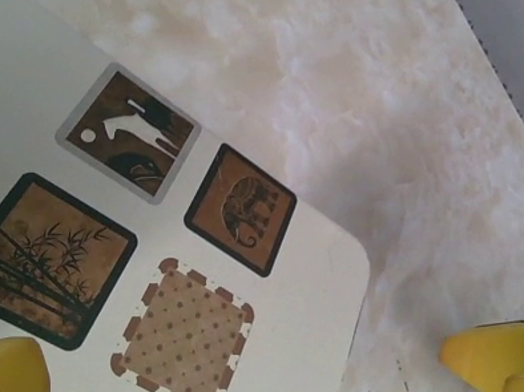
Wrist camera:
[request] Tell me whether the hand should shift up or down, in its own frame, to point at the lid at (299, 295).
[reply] down
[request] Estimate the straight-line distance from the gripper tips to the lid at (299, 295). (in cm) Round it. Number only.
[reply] 11
